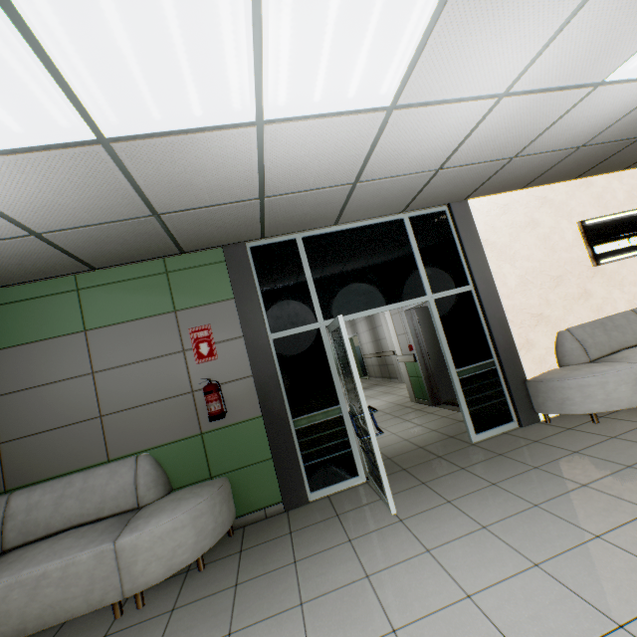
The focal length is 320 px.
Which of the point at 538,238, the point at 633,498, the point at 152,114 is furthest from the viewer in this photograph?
the point at 538,238

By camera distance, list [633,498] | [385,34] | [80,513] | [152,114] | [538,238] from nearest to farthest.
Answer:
[385,34] → [152,114] → [633,498] → [80,513] → [538,238]

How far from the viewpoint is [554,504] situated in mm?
2574

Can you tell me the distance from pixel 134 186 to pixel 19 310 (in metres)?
2.42

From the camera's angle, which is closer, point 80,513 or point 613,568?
point 613,568

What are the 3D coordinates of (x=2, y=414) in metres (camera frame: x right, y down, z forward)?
(-3.41, 1.04, 3.43)

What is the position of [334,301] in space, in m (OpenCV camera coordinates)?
(0.22, -0.23, 4.26)

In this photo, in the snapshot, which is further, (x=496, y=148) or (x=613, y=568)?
(x=496, y=148)

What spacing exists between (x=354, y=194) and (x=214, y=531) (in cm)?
379

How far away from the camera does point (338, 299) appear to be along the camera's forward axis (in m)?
4.27

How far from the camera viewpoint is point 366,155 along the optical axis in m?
2.95

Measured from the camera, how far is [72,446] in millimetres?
3490

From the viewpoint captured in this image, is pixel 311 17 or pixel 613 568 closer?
pixel 311 17

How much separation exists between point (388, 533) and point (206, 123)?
3485 millimetres

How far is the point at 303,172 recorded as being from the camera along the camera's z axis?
2.93 meters

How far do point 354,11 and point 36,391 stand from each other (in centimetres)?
449

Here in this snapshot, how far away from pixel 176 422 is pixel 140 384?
1.98 feet

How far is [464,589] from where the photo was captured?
2.00 m

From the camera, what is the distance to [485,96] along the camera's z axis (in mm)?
2562

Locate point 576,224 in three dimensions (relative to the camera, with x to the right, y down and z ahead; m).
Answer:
(4.06, -1.48, 5.01)

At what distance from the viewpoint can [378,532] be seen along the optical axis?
281 cm

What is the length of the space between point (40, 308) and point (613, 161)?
799 cm

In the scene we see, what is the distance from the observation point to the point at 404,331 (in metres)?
7.15
